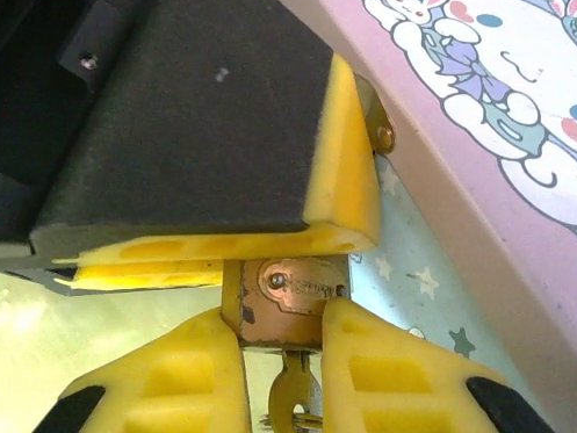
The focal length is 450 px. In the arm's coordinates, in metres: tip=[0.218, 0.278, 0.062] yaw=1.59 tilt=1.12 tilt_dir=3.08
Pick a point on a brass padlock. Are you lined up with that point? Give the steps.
Brass padlock: at (288, 291)
Spot straight below the gripper: (284, 332)
Error right in the picture ≈ -0.001 m
Error up in the picture ≈ 0.002 m
Picture right, in the arm's axes = (cos(yaw), sin(yaw)) = (cos(1.59), sin(1.59)) = (-0.019, 1.000)
Picture up, in the arm's axes = (-sin(yaw), cos(yaw)) = (-1.000, -0.019)
Move = error right × picture right + error up × picture up = -0.001 × (-0.019, 1.000) + 0.002 × (-1.000, -0.019) = (-0.002, -0.001) m
Target = tip + move = (0.218, 0.278) + (-0.002, -0.001) = (0.216, 0.277) m
Length of the move = √((-0.002)² + (-0.001)²) = 0.002 m
Lined up (within 0.02 m)? 0.002 < 0.02, so yes
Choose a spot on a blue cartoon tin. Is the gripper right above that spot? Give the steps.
Blue cartoon tin: at (505, 108)
Spot straight below the gripper: (284, 332)
Error right in the picture ≈ 0.052 m
Error up in the picture ≈ 0.046 m
Picture right, in the arm's axes = (cos(yaw), sin(yaw)) = (cos(1.59), sin(1.59)) = (-0.019, 1.000)
Picture up, in the arm's axes = (-sin(yaw), cos(yaw)) = (-1.000, -0.019)
Move = error right × picture right + error up × picture up = 0.052 × (-0.019, 1.000) + 0.046 × (-1.000, -0.019) = (-0.047, 0.051) m
Target = tip + move = (0.218, 0.278) + (-0.047, 0.051) = (0.171, 0.329) m
Length of the move = √((-0.047)² + 0.051²) = 0.069 m
Lined up (within 0.02 m)? 0.069 ≥ 0.02, so no
